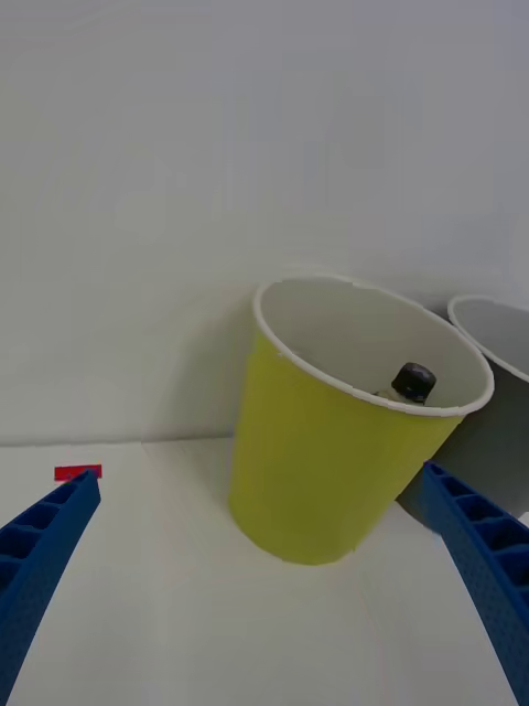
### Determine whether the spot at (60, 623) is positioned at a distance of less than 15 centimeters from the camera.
no

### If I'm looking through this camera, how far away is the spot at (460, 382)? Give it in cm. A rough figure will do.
The depth is 38 centimeters.

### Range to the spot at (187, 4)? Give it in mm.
Somewhere near 286 millimeters.

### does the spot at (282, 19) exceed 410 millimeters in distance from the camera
no

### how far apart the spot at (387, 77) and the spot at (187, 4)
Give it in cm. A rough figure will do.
approx 17 centimeters

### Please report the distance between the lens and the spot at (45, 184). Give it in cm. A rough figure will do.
It's 32 centimeters away.

